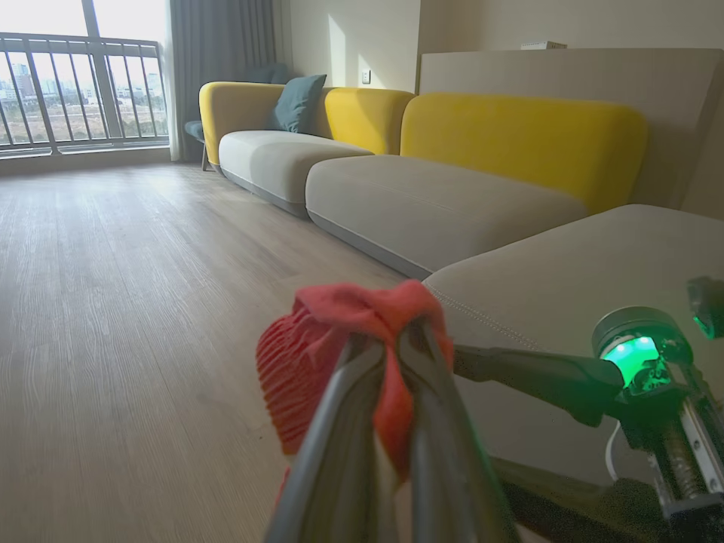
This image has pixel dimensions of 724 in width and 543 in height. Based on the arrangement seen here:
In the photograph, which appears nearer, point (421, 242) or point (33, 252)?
point (421, 242)

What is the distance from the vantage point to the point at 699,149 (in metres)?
1.291

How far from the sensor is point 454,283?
653mm

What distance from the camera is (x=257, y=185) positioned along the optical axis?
86.55 inches

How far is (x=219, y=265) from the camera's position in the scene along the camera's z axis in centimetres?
151.5

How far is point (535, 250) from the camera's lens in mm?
727

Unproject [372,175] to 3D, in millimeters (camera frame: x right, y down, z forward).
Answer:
(40, -382, 1458)

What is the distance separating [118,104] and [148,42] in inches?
23.26

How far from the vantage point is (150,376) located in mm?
962

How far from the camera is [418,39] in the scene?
2174mm

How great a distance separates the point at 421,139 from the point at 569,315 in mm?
1541

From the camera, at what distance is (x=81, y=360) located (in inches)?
40.17

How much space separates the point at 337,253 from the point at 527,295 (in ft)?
3.640

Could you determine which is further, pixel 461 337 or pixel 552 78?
pixel 552 78

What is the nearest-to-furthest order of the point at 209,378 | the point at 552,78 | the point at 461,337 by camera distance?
1. the point at 461,337
2. the point at 209,378
3. the point at 552,78

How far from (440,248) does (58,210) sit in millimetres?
2134

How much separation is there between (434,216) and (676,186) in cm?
97.4

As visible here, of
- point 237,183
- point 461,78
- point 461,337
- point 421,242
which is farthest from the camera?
point 237,183

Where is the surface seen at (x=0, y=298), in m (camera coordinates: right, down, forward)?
(-1.190, 0.088, 1.297)

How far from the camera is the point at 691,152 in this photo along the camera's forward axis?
1.195 metres

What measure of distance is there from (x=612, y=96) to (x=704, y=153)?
43.2 centimetres

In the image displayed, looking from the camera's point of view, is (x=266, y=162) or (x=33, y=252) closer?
(x=33, y=252)

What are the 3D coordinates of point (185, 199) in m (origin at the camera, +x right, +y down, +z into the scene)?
(-1.050, -0.434, 2.312)
